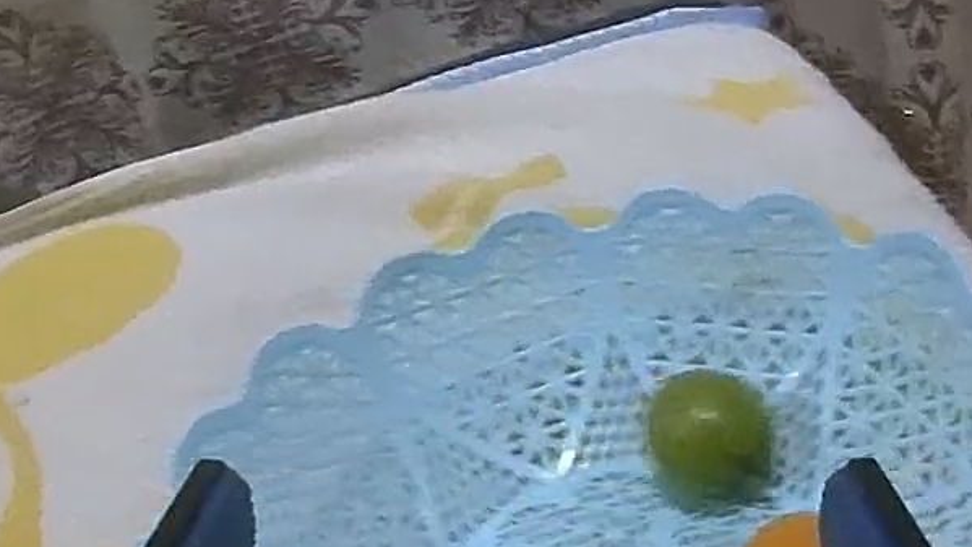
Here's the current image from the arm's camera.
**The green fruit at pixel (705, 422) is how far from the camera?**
9.6 inches

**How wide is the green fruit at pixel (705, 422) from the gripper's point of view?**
1.3 inches

